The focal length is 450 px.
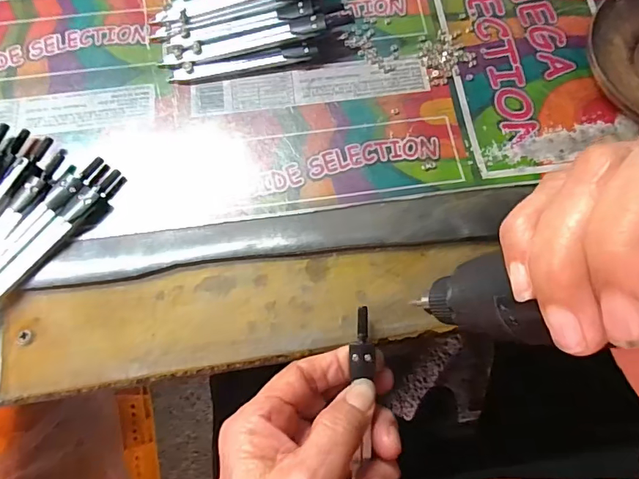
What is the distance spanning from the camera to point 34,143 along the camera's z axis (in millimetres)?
282

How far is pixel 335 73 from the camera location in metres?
0.300

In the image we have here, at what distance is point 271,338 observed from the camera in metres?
0.247

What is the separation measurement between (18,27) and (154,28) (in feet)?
0.312

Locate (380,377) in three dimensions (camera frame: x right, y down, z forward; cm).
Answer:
(3.2, 7.2, 23.6)

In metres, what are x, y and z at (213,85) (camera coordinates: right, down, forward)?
(-0.069, -0.101, 0.300)

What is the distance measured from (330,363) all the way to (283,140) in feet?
0.457

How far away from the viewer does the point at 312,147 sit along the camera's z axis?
11.13 inches

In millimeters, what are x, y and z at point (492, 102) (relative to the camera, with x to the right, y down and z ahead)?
(111, -88, 290)

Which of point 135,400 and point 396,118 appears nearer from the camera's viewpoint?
point 396,118

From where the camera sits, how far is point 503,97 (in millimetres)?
292

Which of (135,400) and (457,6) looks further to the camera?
(135,400)

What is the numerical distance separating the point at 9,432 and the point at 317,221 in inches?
15.51

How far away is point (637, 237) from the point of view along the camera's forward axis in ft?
0.295

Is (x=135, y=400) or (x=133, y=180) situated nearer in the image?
(x=133, y=180)

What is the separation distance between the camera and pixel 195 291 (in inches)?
10.09

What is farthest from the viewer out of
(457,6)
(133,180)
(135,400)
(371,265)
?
(135,400)

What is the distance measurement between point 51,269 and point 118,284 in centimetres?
3.9

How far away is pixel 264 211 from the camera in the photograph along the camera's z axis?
0.268 metres

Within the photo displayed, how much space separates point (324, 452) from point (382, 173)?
15.8cm

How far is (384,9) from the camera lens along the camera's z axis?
316 millimetres

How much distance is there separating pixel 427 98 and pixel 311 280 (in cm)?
14.0

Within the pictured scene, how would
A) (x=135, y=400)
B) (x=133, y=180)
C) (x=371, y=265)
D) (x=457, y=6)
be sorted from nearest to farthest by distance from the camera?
1. (x=371, y=265)
2. (x=133, y=180)
3. (x=457, y=6)
4. (x=135, y=400)
